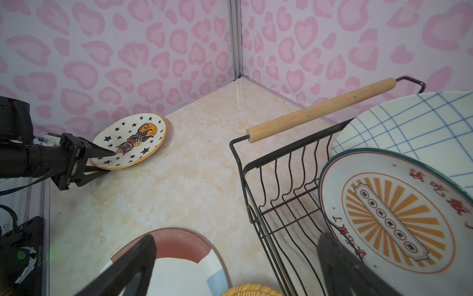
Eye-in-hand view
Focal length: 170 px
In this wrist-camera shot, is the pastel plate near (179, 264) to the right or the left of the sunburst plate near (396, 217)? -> Left.
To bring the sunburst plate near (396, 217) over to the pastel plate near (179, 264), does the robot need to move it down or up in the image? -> Down.
